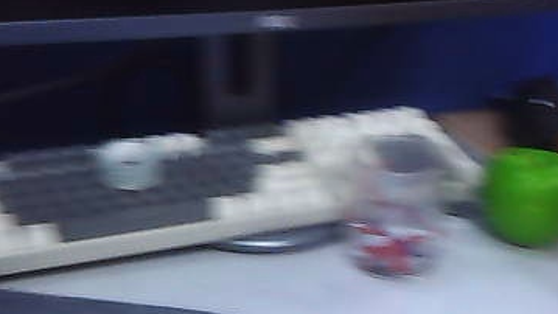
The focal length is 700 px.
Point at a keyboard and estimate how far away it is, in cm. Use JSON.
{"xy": [41, 209], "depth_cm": 54.7}
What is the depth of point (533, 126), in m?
0.675
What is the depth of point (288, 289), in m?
0.523
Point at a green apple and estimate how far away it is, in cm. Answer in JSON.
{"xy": [535, 185], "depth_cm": 55.8}
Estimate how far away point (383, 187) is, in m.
0.512
